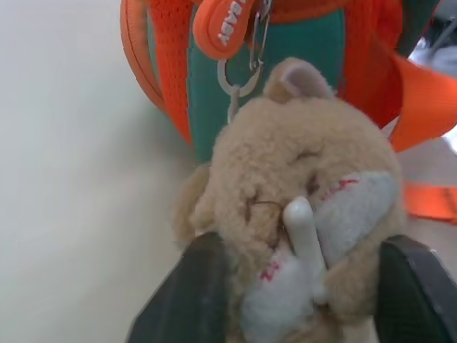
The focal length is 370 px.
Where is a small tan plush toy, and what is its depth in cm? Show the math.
Pixel: (296, 142)
Edges: (211, 164), (375, 291)
Apparent span = sqrt((375 - 211)^2 + (291 - 164)^2) = 207 px
True span ≈ 5.4 cm
Depth = focal length * true span / apparent span = 370 * 5.4 / 207 = 9.7 cm
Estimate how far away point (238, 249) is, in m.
0.090
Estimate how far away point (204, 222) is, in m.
0.097
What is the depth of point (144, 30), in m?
0.153
